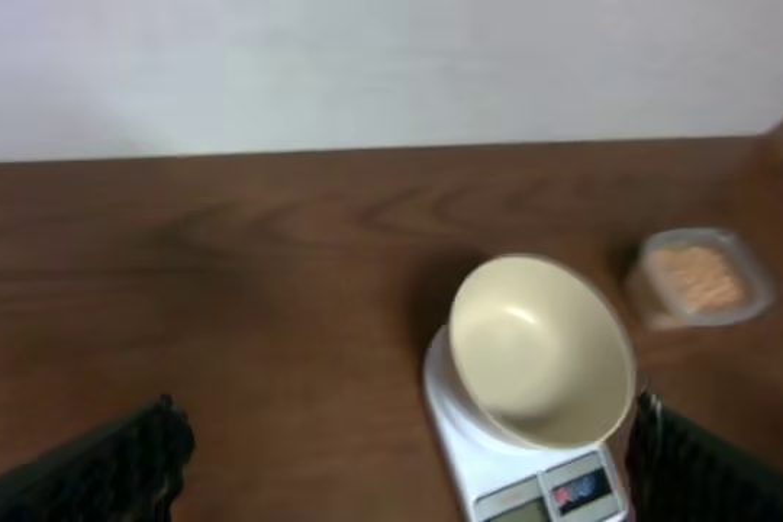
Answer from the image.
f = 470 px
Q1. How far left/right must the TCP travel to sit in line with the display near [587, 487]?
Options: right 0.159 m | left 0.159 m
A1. right 0.159 m

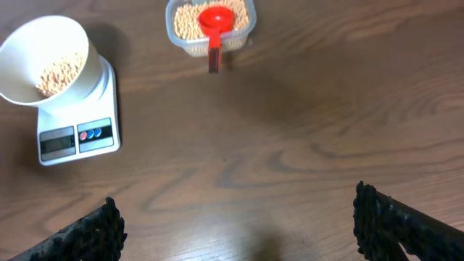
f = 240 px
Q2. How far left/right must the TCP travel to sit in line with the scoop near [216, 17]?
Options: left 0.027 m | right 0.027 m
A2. left 0.027 m

